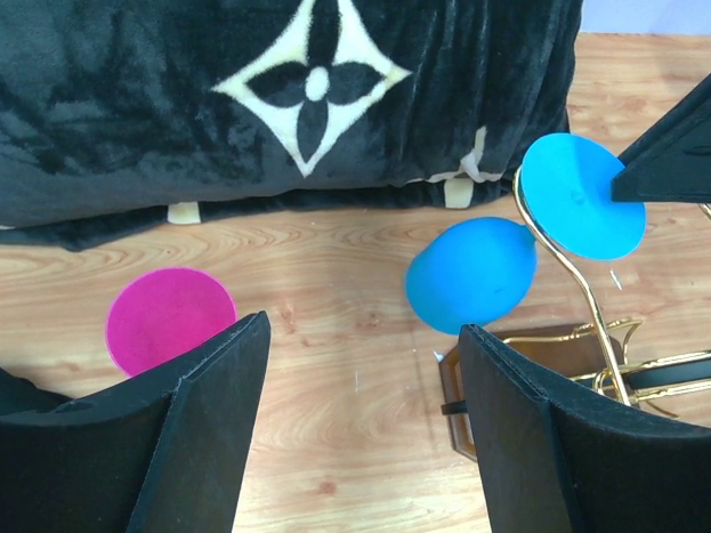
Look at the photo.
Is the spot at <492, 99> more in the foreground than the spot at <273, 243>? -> yes
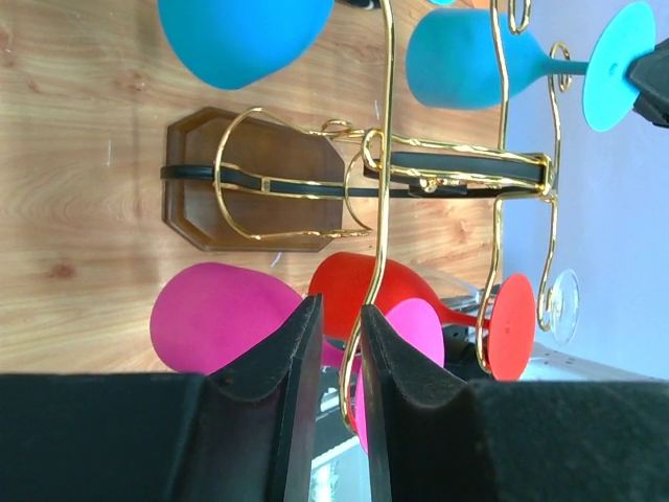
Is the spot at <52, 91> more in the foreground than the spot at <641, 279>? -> yes
